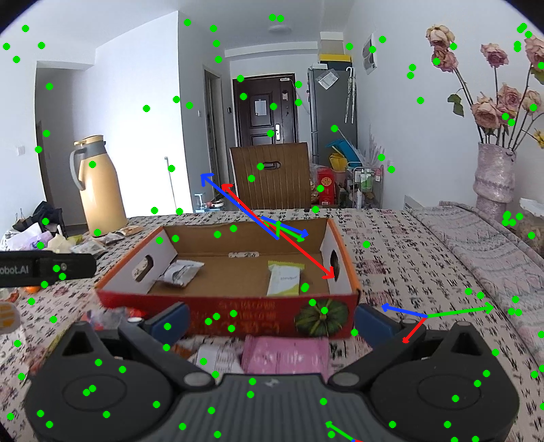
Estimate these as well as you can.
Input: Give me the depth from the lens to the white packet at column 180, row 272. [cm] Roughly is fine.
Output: 39 cm
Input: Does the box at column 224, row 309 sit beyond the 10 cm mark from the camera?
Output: yes
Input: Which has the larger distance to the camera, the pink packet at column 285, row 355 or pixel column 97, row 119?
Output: pixel column 97, row 119
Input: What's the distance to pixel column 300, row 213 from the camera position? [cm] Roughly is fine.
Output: 70 cm
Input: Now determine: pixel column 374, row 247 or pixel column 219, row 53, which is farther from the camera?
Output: pixel column 219, row 53
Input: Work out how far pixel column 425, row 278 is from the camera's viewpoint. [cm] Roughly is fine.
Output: 37 cm
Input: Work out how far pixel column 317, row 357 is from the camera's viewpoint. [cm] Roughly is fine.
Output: 23 cm
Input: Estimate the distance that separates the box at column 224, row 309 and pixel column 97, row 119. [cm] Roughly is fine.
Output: 361 cm
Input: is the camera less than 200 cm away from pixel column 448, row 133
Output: yes
